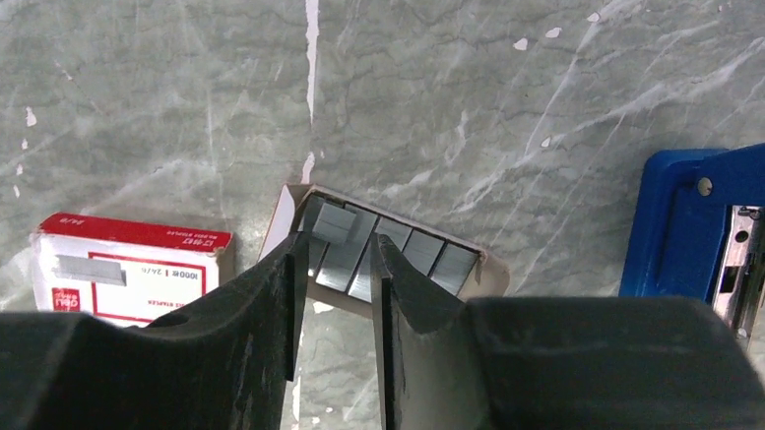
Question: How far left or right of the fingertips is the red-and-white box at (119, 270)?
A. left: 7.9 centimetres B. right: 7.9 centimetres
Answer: A. left: 7.9 centimetres

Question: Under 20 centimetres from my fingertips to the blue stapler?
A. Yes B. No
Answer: A. Yes

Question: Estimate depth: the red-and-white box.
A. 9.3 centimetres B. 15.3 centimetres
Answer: B. 15.3 centimetres

